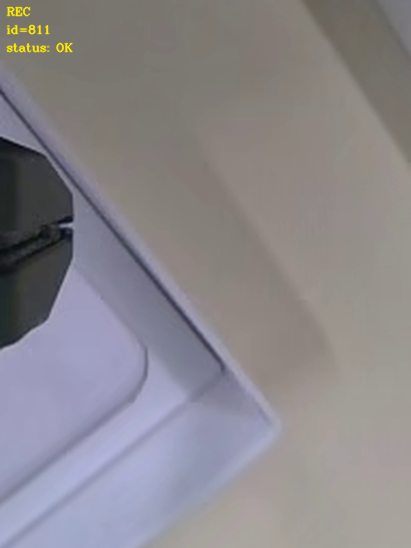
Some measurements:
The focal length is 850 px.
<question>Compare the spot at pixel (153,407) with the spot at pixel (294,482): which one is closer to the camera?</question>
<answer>the spot at pixel (153,407)</answer>
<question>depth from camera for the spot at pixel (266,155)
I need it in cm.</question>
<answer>roughly 17.2cm</answer>
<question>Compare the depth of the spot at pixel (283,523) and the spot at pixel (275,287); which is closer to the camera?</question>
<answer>the spot at pixel (275,287)</answer>
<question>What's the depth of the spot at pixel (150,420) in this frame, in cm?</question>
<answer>roughly 18.4cm</answer>
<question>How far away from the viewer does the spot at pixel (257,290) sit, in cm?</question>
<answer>roughly 18.4cm</answer>
